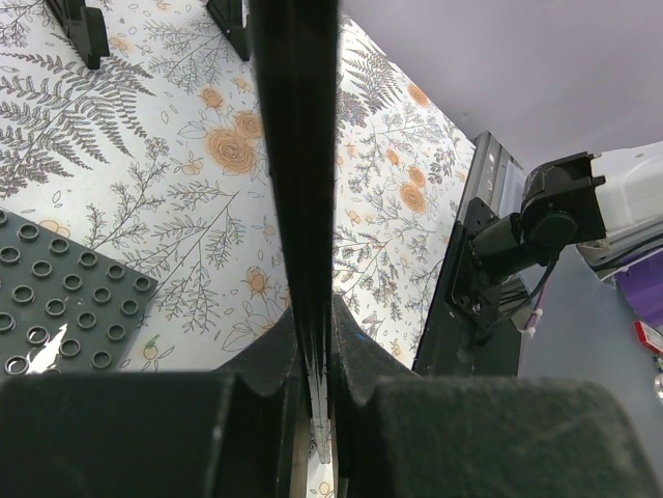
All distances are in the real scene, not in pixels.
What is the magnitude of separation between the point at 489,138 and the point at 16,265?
0.667 meters

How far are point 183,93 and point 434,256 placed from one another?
293 mm

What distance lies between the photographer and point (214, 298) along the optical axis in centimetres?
27.5

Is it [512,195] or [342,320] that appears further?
[512,195]

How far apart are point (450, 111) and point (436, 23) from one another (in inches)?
5.35

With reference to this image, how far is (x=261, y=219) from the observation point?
1.077 feet

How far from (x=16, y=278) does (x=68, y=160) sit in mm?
90

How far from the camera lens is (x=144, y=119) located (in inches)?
12.05

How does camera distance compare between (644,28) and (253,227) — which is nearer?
(253,227)

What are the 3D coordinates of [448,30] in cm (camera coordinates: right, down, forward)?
(18.3, -32.6, 59.1)

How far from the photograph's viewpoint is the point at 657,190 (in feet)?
1.122

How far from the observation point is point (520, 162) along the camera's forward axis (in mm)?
696

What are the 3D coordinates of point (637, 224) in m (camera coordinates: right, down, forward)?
(0.282, -0.025, 0.360)

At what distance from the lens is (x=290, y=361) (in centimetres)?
8.8

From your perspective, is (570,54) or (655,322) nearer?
(570,54)

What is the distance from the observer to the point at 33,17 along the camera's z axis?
29.1cm

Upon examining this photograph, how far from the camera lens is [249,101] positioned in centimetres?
38.2

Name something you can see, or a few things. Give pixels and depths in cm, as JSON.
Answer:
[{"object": "dark perforated plate", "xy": [61, 311], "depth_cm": 21.0}]
